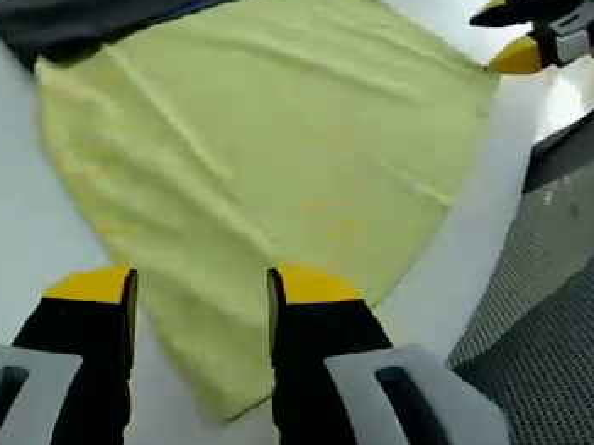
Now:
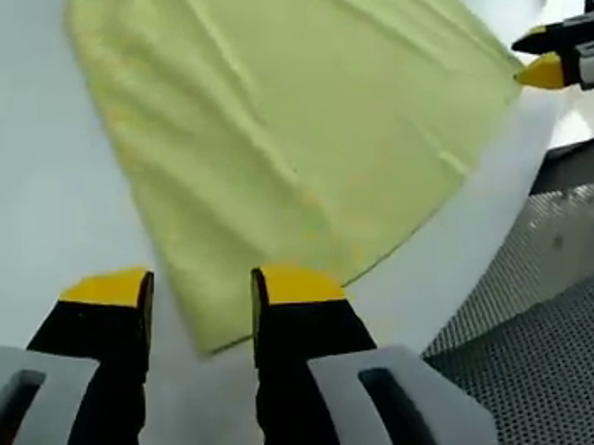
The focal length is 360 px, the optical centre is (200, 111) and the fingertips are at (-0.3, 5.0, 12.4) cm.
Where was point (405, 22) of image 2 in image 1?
[366, 66]
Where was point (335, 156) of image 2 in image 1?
[314, 222]
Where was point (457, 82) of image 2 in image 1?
[427, 112]
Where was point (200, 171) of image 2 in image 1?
[190, 265]
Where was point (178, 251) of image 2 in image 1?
[183, 341]
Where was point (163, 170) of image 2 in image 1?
[155, 268]
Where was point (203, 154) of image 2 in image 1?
[191, 248]
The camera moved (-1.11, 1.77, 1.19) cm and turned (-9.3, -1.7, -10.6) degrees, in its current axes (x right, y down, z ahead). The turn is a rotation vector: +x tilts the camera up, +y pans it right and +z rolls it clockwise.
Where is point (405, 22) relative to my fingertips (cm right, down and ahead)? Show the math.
In image 1: (366, 66)
Lens distortion: too large to triangulate
Depth ≈ 24.3 cm
Right of the camera ≈ 16.1 cm
Down from the camera ≈ -6.9 cm
From the fingertips = (right, down, depth) − fingertips = (16.1, -6.9, 24.3) − (-0.3, 5.0, 12.4) = (16.4, -11.9, 11.9) cm
Would the fingertips close on that exact spot? no
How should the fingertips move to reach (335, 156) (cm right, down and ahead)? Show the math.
In image 1: (314, 222)
Lens distortion: small
Without the rotation = (314, 222) rotated by (9.3, 1.7, 10.6) degrees = (305, 181)
Parallax in x = 305 − 335 = -30 px
Pixels from centre = 305 − 200 = 105 px
Depth = (focal length × move right − pixels from centre × move ahead) ÷ parallax = (360 × (-1.11) − 105 × 1.19) ÷ (-30) = (-399.6 − 124.95) ÷ (-30) = -524.55 ÷ (-30) = 17.5 cm
Right of the camera ≈ 7.0 cm
Down from the camera ≈ 2.3 cm
From the fingertips = (right, down, depth) − fingertips = (7.0, 2.3, 17.5) − (-0.3, 5.0, 12.4) = (7.3, -2.7, 5.1) cm
Would the fingertips close on that exact spot? no
